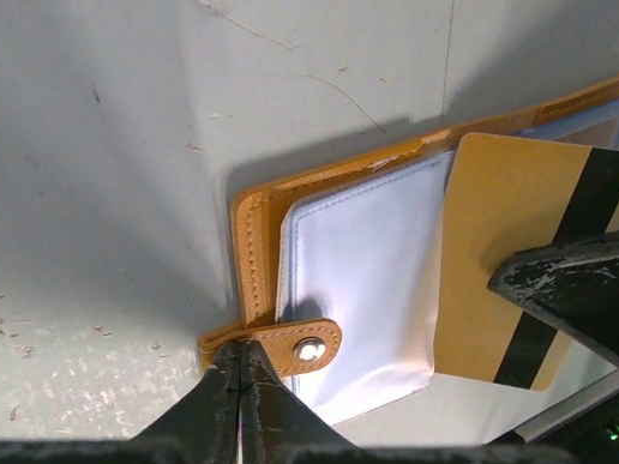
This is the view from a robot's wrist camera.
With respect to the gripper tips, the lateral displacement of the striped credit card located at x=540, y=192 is 88 mm right.
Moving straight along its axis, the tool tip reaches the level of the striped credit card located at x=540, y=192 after 36 mm.
